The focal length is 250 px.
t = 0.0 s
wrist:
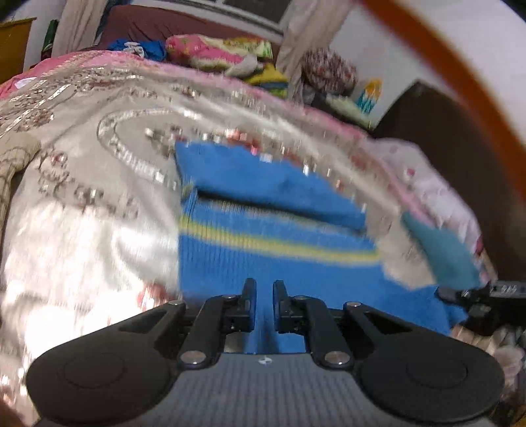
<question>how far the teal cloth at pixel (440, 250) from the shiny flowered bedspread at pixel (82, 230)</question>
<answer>Around 27.8 inches.</answer>
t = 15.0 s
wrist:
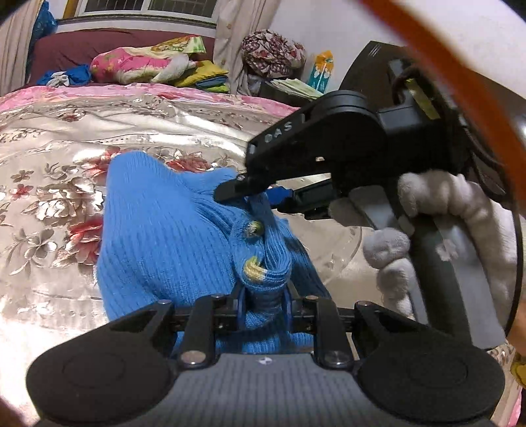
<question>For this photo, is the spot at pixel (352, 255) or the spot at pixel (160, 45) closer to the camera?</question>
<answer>That's the spot at pixel (352, 255).</answer>
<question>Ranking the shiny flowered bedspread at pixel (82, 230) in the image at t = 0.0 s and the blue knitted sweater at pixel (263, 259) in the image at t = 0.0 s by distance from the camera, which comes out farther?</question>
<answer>The more distant is the blue knitted sweater.</answer>
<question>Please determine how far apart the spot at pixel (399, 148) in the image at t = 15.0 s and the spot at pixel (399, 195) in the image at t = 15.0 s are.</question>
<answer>approx 1.0 inches</answer>
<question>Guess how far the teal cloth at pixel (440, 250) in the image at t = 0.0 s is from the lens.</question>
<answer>20.0 inches from the camera.</answer>
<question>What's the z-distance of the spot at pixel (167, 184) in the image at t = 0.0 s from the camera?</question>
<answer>11.8 inches.</answer>
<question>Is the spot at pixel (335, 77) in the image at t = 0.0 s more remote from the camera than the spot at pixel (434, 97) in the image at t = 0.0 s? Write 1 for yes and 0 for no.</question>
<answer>1</answer>
